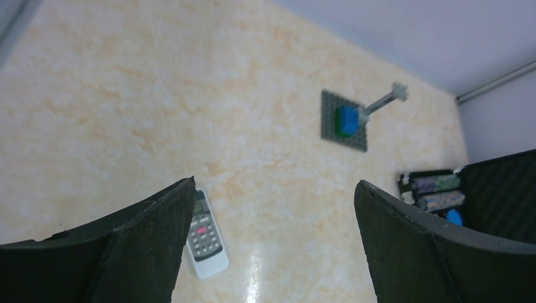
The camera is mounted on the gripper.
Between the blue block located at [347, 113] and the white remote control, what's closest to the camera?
The white remote control.
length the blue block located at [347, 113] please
67 millimeters.
